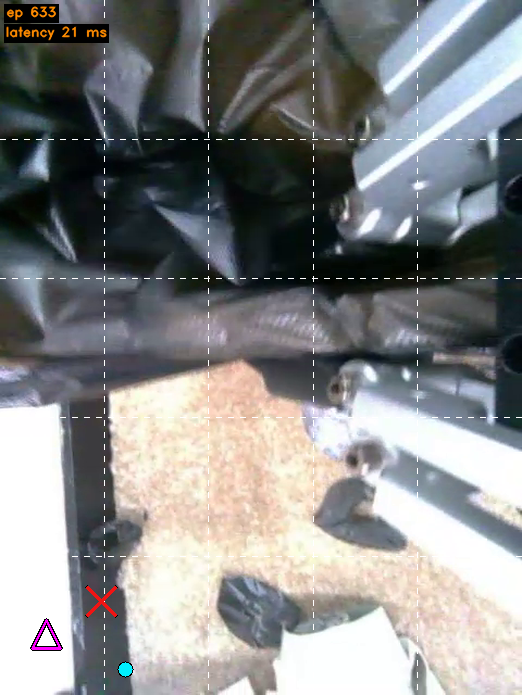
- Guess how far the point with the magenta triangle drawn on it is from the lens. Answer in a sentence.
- Seen from the camera, the point with the magenta triangle drawn on it lies at a depth of 33.4 cm.
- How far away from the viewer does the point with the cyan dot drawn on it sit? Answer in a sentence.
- From the viewpoint of this photo, the point with the cyan dot drawn on it is 37.9 cm away.
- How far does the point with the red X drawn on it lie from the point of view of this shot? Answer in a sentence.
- The z-distance from the camera to the point with the red X drawn on it is 37.6 cm.
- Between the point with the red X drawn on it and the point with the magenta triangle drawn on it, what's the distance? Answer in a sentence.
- Measured point to point, the point with the red X drawn on it and the point with the magenta triangle drawn on it are 4.9 cm apart.
